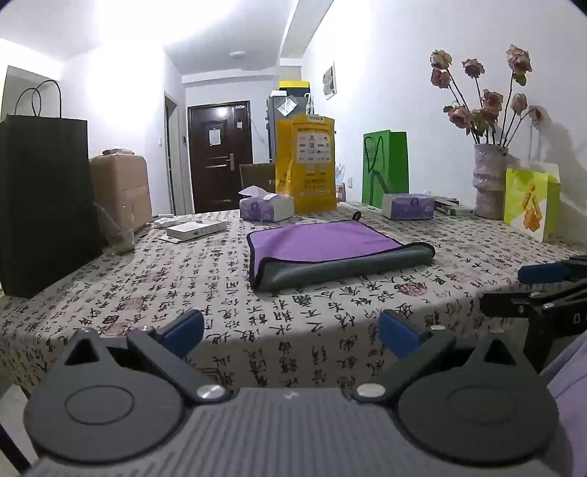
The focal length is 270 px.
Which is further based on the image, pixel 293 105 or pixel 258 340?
pixel 293 105

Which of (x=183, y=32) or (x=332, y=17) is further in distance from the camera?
(x=183, y=32)

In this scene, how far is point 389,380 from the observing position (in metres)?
0.062

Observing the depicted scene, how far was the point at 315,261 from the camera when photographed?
414 millimetres

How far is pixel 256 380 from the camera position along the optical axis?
266mm

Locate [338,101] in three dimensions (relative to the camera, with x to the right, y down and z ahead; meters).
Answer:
(0.432, -1.327, 2.276)

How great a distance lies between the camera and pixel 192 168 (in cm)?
467.8

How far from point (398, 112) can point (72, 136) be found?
60.77 inches

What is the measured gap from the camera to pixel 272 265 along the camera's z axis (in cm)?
37.5

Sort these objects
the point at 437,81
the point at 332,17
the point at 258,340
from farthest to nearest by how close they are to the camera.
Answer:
the point at 332,17 > the point at 437,81 > the point at 258,340

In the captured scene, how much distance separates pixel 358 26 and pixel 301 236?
1.950 m

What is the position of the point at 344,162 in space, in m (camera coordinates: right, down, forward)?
(0.474, -0.751, 2.393)

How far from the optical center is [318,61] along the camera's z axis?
2623 millimetres

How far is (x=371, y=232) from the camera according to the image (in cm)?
58.4

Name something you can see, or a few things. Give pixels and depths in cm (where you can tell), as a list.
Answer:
- green bag (385, 167): 85.2 cm
- desk (147, 279): 39.4 cm
- towel (330, 253)
- black paper bag (44, 198)
- yellow bag (306, 161): 79.6 cm

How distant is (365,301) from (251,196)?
545mm

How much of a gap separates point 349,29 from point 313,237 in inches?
83.63

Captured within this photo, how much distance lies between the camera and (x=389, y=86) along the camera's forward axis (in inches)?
55.00
